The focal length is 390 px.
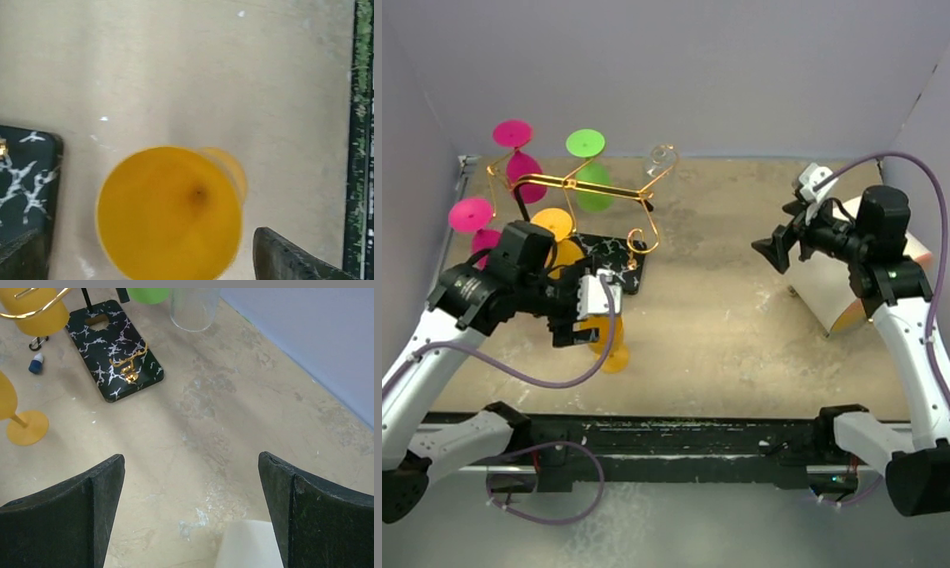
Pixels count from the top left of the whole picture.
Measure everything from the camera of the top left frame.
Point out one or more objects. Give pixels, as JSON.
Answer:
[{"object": "wine glass", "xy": [168, 218]}]

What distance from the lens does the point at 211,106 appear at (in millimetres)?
374

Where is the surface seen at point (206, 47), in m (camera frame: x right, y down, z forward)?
(0.018, -0.087, 0.376)

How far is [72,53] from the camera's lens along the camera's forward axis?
1.316ft

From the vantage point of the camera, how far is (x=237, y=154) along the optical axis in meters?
0.37

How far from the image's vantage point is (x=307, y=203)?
35.6cm

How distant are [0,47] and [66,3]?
0.09m

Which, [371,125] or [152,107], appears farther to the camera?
[152,107]

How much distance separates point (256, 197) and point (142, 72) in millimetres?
165

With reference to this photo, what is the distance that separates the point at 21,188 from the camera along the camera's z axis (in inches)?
15.25

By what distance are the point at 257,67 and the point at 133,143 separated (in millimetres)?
140

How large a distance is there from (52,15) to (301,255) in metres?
0.38

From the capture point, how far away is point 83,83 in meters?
0.40

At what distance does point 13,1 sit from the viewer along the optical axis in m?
0.41

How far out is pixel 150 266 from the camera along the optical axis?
0.751ft

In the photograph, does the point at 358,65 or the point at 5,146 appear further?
the point at 5,146

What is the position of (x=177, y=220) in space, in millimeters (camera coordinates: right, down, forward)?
(-7, 61, 293)

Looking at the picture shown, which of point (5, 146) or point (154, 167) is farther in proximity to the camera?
point (5, 146)
